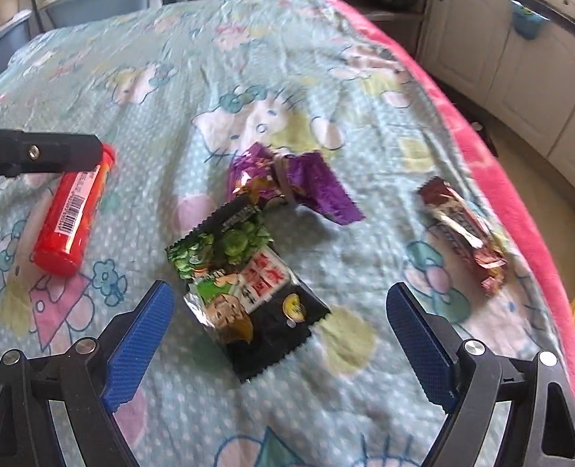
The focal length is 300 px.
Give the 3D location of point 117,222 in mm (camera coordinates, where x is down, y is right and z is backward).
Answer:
(-5, -103, -158)

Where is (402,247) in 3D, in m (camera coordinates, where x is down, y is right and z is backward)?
(0.009, 0.064, -0.156)

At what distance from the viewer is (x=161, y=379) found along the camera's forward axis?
0.11 meters

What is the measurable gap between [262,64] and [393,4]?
119.0cm

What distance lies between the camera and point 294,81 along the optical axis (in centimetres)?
24.6

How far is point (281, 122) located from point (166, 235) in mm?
120

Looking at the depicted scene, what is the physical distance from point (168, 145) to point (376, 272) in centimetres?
16.4

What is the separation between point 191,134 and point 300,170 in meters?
0.11

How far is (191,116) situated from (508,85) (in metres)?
1.40

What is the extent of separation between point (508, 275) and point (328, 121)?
0.559 ft

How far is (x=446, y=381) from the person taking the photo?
0.07 metres

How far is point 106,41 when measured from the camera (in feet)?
1.17

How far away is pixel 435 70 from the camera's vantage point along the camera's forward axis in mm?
1231

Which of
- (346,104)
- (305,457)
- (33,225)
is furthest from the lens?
(346,104)

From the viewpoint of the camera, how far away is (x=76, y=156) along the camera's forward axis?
112 millimetres

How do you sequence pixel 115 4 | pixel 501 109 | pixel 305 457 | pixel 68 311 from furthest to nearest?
pixel 501 109
pixel 115 4
pixel 68 311
pixel 305 457

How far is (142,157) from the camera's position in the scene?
190 millimetres

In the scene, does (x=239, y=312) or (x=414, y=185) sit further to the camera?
(x=414, y=185)

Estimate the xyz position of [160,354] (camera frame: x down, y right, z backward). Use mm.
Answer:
(57, -58, -119)

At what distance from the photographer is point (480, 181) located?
0.614 ft

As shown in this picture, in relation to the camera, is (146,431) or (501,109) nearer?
(146,431)

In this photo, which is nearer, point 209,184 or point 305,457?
point 305,457

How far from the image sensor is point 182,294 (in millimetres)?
136
